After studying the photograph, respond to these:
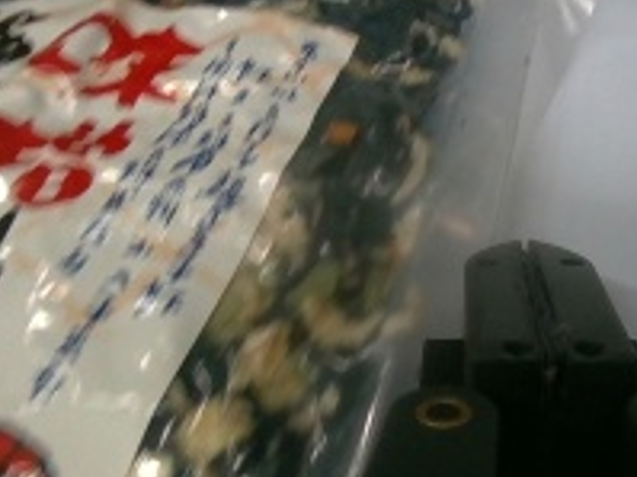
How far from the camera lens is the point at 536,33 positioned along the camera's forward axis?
0.144 meters

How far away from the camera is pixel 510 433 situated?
0.240 ft

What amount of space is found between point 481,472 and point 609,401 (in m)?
0.019

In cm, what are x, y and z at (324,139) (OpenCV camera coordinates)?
(0.1, -1.5, 10.7)

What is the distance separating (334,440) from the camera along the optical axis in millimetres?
91

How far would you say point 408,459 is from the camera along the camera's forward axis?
0.064 metres

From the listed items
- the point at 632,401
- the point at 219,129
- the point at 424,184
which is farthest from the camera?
the point at 219,129

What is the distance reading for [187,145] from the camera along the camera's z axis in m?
0.120

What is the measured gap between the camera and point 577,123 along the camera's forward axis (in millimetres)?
129

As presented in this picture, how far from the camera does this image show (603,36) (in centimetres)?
13.9

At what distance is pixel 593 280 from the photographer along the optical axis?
0.092 metres

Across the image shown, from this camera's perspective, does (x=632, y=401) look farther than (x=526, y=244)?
No

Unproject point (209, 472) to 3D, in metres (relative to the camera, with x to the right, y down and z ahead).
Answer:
(-0.016, 0.035, 0.106)

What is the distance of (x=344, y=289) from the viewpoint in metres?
0.110

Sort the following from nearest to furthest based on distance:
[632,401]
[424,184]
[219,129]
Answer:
[632,401], [424,184], [219,129]

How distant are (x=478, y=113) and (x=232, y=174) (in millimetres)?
49

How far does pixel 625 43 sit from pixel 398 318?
8.5 cm

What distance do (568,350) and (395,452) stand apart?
0.074 feet

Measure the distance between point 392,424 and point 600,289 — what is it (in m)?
0.034

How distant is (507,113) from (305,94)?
4.1cm

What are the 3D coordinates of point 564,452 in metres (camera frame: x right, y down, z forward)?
(0.027, 0.023, 0.072)

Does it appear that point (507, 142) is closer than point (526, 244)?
No
